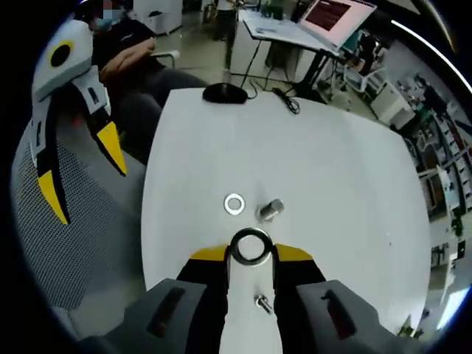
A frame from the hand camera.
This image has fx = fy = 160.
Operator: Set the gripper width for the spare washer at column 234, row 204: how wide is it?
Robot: 0.036 metres
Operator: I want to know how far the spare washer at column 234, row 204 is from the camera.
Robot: The spare washer at column 234, row 204 sits about 0.259 metres away.
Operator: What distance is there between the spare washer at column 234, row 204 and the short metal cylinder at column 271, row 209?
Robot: They're about 0.076 metres apart.
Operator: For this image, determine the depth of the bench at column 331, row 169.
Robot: It's 0.333 metres away.
